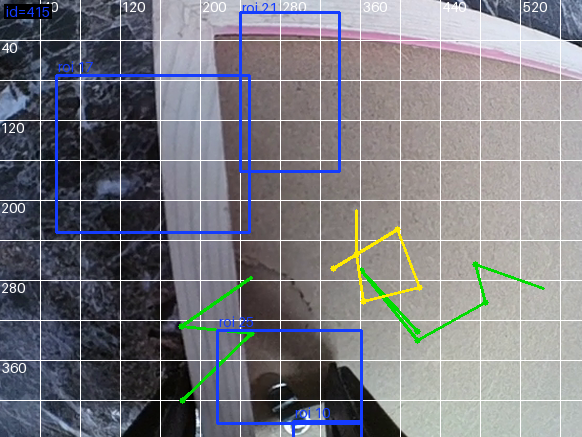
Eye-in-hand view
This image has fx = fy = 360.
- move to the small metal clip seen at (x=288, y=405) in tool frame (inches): right: 0.3, down: 0.2 and back: 0.1
